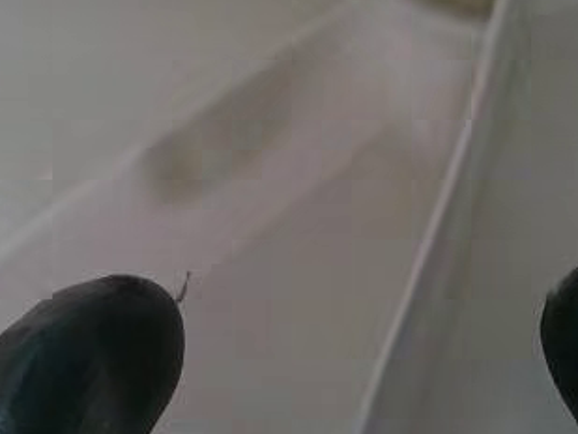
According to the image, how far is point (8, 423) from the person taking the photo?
0.204ft

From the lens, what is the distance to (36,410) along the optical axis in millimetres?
64

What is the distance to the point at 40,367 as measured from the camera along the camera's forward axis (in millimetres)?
69

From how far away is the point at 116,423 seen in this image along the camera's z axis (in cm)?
8.1

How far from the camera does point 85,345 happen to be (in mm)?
76

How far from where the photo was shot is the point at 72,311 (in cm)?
8.0

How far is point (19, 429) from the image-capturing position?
0.062 metres

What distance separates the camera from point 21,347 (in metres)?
0.073
